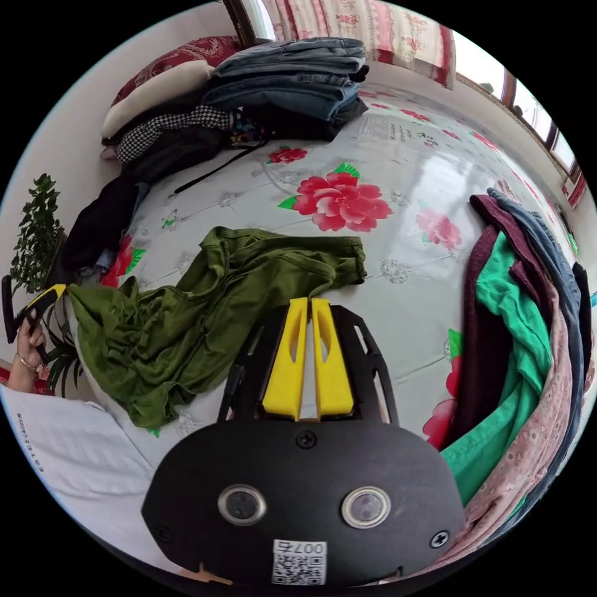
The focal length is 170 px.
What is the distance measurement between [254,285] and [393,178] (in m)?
0.341

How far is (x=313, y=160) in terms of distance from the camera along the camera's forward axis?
0.999ft

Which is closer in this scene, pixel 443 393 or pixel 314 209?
pixel 443 393

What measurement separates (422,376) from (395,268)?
14.5 centimetres

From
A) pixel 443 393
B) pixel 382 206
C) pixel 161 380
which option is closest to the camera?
pixel 443 393

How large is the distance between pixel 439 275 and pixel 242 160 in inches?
19.36

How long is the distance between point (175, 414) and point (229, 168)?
1.706 feet

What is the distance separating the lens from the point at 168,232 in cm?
29.9

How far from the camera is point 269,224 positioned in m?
0.262

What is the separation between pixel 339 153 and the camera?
1.003ft

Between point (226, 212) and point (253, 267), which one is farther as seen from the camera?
point (226, 212)

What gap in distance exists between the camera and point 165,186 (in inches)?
14.64

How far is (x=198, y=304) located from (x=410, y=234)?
33.1 cm

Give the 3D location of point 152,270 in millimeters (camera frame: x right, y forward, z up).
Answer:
(-295, 276, 66)

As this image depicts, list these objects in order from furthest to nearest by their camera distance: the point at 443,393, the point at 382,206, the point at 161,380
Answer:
the point at 382,206, the point at 161,380, the point at 443,393

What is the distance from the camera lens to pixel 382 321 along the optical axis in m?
0.199

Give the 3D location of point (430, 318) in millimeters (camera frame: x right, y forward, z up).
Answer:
(172, 189, -20)

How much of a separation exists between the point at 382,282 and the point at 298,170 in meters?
0.283

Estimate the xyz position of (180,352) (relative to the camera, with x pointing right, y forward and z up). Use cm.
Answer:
(-16.5, 20.7, -6.8)

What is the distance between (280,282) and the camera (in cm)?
21.1

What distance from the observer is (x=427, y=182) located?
0.257 meters

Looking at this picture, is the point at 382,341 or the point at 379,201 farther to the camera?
the point at 379,201

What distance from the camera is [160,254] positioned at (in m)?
0.284
